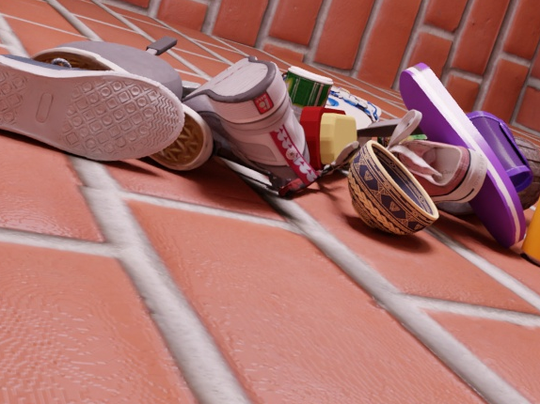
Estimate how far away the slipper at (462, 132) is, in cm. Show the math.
Opposite edges: (410, 67), (521, 239)
Real size across the line of sight ≈ 26.3 cm
Size in pixels = √((521 − 410)² + (239 − 67)²) = 205 px
Focal length ≈ 860 px
Depth = focal length × real size / size in pixels = 860 × 26.3 / 205 = 110.3 cm
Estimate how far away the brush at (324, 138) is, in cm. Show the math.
Opposite edges: (320, 106), (320, 170)
Real size across the line of sight ≈ 8.6 cm
Size in pixels = 170 − 106 = 64 px
Depth = focal length × real size / size in pixels = 860 × 8.6 / 64 = 115.6 cm
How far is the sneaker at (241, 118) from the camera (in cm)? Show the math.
Opposite edges: (221, 71), (301, 189)
Real size across the line of sight ≈ 15.9 cm
Size in pixels = √((301 − 221)² + (189 − 71)²) = 143 px
Depth = focal length × real size / size in pixels = 860 × 15.9 / 143 = 95.6 cm
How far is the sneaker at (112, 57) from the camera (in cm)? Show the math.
Opposite edges: (63, 44), (204, 163)
Real size across the line of sight ≈ 20.2 cm
Size in pixels = √((204 − 63)² + (163 − 44)²) = 185 px
Depth = focal length × real size / size in pixels = 860 × 20.2 / 185 = 93.9 cm
